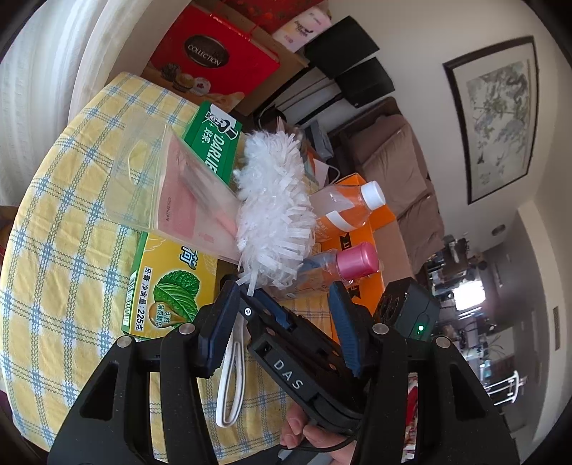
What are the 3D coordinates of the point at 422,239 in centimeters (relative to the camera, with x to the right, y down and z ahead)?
(120.4, 7.2, 165.0)

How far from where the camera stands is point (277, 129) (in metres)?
0.66

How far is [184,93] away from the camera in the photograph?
1.469 ft

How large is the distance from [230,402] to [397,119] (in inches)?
48.55

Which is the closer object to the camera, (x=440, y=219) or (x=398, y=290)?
(x=398, y=290)

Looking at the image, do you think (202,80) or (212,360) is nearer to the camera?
(212,360)

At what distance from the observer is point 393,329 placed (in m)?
0.08

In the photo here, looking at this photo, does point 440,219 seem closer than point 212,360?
No

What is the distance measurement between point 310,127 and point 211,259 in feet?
3.68

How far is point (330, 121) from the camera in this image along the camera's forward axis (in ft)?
3.57

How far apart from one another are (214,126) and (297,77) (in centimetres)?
70.0

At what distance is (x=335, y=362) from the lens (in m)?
0.10

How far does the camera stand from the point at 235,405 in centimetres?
14.8

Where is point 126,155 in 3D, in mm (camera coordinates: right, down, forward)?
(-148, -70, 159)

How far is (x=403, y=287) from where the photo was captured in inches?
4.51

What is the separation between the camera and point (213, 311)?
8.7 cm

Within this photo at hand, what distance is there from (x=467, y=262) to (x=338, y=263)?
3.49 m

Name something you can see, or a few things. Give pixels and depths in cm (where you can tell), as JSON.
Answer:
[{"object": "clear pack", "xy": [171, 186]}, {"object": "black body marked DAS", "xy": [296, 364]}, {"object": "yellow checked tablecloth", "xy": [72, 214]}, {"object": "red gift box", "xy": [211, 60], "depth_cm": 38.1}, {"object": "white shredded-mesh bath puff", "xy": [273, 211]}, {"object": "white loop cord", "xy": [232, 383]}]
